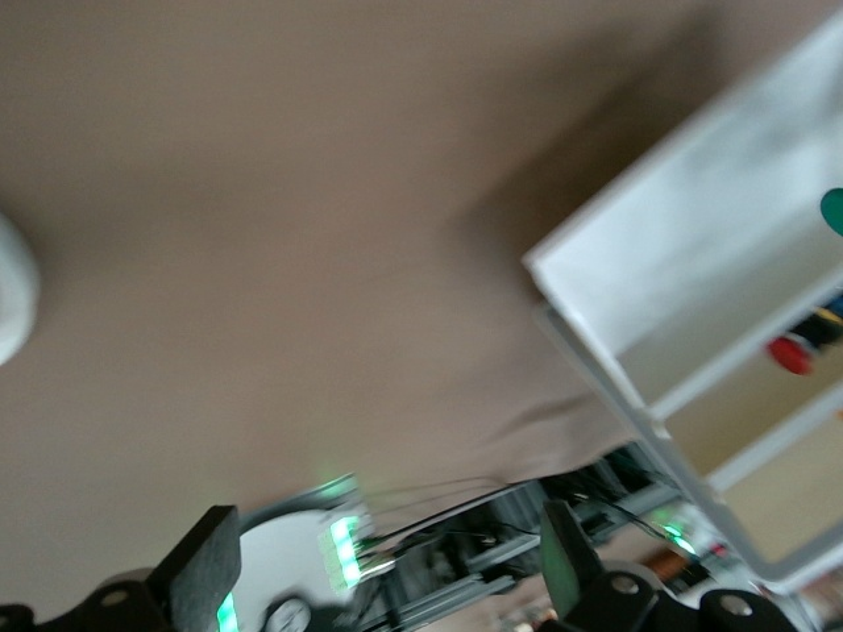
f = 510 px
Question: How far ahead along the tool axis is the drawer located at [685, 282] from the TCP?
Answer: Around 271 millimeters

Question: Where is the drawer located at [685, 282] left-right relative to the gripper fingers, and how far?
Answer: 229 millimeters to the right

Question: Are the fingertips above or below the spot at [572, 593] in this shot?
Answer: Above

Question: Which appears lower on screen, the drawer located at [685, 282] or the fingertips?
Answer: The fingertips

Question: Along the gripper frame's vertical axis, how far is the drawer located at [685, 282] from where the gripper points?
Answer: 72 millimeters up

